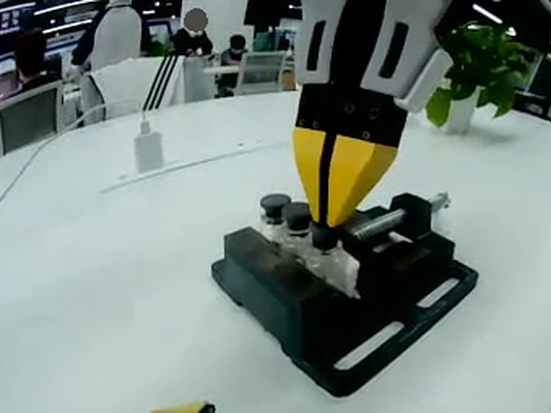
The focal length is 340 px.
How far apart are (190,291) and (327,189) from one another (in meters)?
0.126

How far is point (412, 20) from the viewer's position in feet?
0.396

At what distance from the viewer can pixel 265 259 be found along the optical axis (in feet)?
0.608

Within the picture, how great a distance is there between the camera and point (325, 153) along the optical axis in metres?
0.161

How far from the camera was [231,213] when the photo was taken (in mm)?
338

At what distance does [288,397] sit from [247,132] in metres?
0.546

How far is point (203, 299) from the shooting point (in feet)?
0.732

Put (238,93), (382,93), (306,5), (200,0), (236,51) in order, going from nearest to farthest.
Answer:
(382,93), (306,5), (238,93), (236,51), (200,0)

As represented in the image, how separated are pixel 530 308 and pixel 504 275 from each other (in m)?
0.043

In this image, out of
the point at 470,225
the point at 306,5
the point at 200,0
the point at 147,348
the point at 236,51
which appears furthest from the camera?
the point at 200,0

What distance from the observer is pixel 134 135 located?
701 mm

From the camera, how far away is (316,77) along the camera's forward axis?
0.524 ft

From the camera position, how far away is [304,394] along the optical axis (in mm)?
152

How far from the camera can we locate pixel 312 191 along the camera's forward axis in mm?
168

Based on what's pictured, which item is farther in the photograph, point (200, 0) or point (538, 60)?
point (200, 0)

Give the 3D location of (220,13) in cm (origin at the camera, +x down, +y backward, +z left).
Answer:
(-305.6, -489.6, 108.8)

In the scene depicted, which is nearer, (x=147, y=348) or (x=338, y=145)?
(x=338, y=145)

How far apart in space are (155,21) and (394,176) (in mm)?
5844

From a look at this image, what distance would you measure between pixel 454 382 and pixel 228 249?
0.150 m

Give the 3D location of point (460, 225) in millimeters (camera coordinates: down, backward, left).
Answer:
(15, -306, -182)

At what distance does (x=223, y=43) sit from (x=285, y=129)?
4917 mm

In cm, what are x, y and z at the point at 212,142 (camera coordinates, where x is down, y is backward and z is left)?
(-11.2, -59.4, 11.4)

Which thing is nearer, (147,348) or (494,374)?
(494,374)
